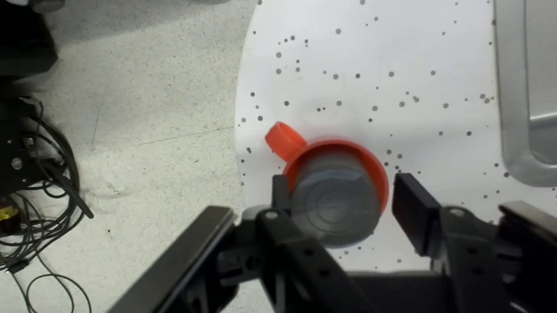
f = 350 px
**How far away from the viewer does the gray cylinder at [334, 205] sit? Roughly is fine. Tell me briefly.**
It's roughly 0.15 m from the lens.

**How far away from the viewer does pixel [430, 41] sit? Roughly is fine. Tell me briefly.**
It's roughly 0.19 m from the lens.

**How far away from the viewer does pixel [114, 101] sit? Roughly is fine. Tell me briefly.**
It's roughly 0.81 m from the lens.

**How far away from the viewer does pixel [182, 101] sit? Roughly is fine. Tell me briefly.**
It's roughly 0.79 m from the lens.

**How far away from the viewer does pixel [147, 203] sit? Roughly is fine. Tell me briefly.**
It's roughly 0.87 m from the lens.

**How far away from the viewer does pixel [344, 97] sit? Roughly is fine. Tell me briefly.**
It's roughly 0.21 m from the lens.

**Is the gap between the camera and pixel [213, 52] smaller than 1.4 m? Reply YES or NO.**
YES

